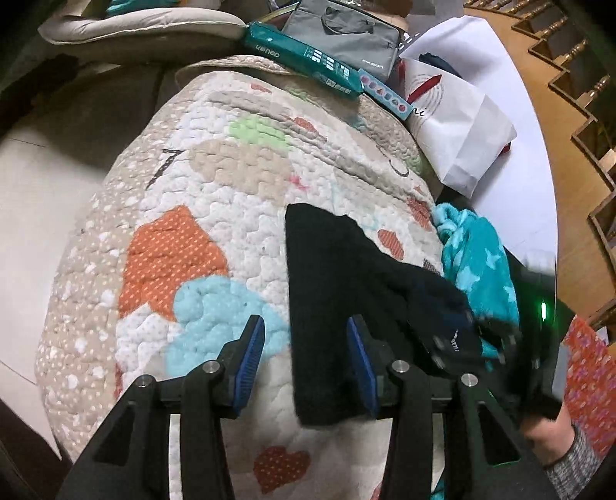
I'm trying to figure out if the surface at x=490, y=187 or the surface at x=196, y=240 is closer to the camera. Which?
Answer: The surface at x=196, y=240.
Checking: how far is the surface at x=374, y=189 from my camera right now (centimeters)? No need to be exact. Don't use digits.
Answer: Forty-one centimetres.
Looking at this photo, what's the depth of the surface at x=112, y=235 (centimeters)? No need to be exact. Don't use digits.
Answer: Fourteen centimetres.
